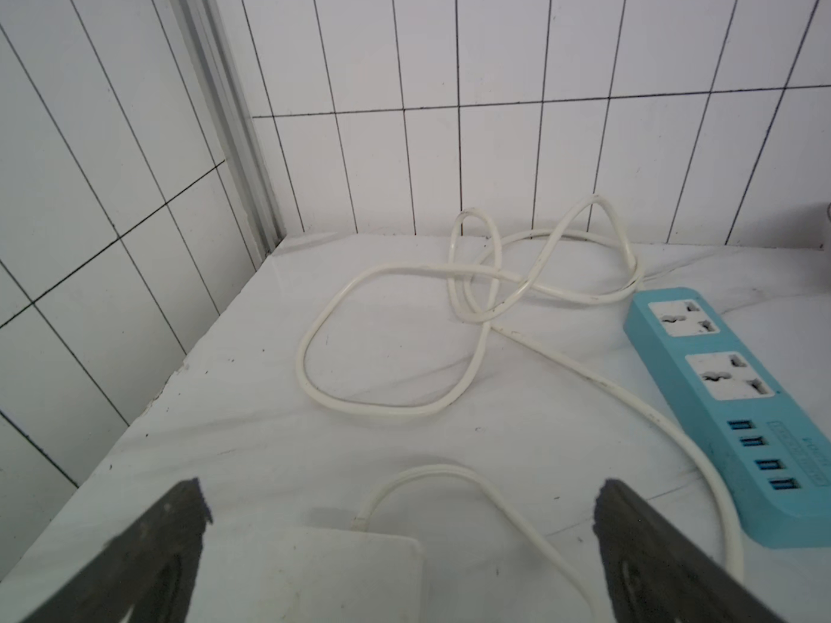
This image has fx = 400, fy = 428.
- Teleop question: on the wrist feed, do I drive up or down to aim at the white strip at x=356, y=568?
- down
- Still short of the white strip at x=356, y=568 after the jaws advance 2.3 in straight ahead? Reply YES or NO.
- NO
- Which direction and how far sideways to align the fingertips with the white strip at x=356, y=568? [inches]
- left 0.6 in
